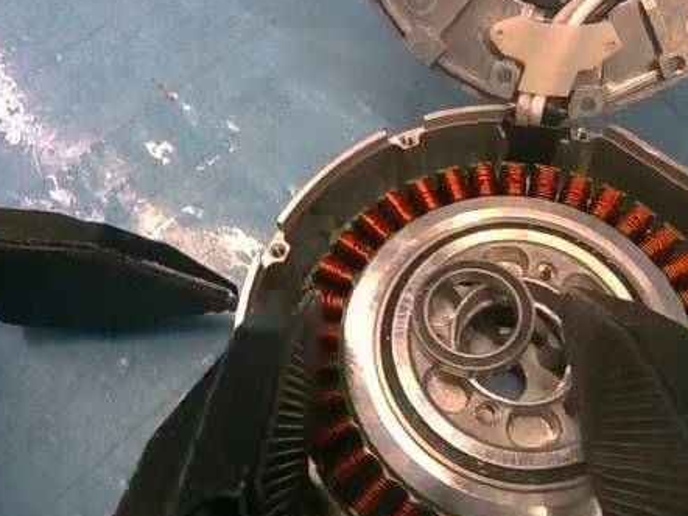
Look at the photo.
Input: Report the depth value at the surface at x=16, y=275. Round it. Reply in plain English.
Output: Approximately 0.13 m.
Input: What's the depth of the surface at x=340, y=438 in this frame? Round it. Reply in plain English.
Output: Estimated at 0.11 m.
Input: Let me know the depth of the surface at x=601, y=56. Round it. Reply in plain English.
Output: About 0.12 m from the camera.
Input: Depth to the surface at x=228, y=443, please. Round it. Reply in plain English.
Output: That's 0.07 m.
